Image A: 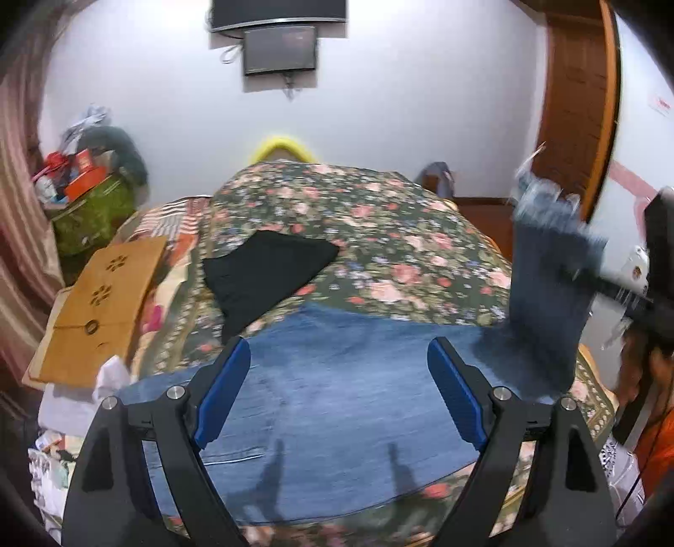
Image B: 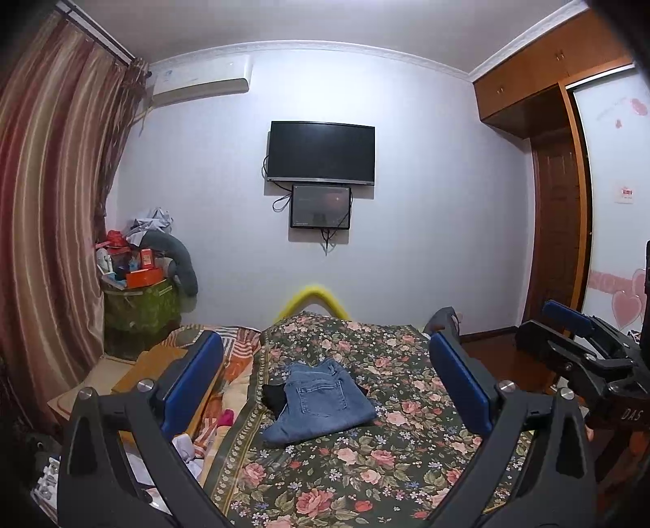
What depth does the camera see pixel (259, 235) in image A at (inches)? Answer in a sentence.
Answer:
It's about 23 inches away.
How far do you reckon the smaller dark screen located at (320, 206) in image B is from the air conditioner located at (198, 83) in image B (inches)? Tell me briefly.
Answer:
approx 53 inches
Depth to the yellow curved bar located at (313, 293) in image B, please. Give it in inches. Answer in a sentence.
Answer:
The depth is 69 inches.
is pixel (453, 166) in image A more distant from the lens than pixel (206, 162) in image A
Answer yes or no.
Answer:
Yes
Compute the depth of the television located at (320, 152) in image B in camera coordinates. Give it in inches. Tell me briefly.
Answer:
Approximately 61 inches.
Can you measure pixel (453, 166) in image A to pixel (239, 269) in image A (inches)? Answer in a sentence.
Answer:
I get 72 inches.
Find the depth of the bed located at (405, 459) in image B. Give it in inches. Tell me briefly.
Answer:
Somewhere near 14 inches.
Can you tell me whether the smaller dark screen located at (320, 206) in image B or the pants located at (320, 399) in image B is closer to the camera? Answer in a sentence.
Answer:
Pretty sure it's the pants.
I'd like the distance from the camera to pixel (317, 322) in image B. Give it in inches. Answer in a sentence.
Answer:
That's 40 inches.
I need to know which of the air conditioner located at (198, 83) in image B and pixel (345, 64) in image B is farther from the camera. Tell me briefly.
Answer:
Farther: pixel (345, 64) in image B
